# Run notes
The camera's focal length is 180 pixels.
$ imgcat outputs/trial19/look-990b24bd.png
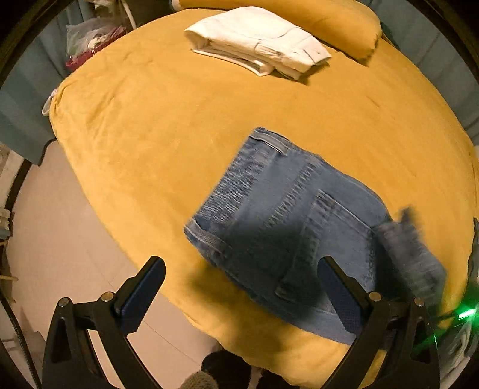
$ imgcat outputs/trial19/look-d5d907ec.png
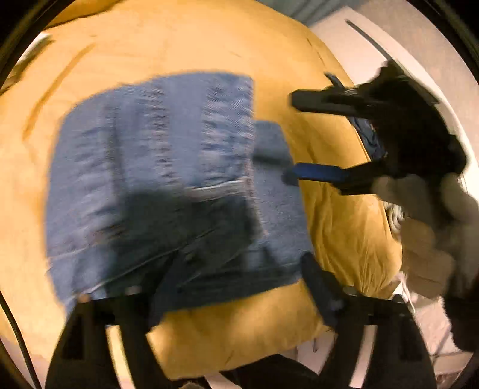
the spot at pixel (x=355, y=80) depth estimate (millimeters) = 621
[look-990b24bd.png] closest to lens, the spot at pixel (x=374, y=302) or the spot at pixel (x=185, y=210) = spot at pixel (x=374, y=302)
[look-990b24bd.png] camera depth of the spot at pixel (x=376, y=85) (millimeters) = 295
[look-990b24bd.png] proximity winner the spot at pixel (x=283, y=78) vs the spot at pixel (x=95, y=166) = spot at pixel (x=95, y=166)
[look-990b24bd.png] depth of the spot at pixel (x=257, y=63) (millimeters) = 267
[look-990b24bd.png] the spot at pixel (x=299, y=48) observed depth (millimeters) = 232
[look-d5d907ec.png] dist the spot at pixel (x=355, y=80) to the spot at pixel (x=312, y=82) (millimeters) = 532
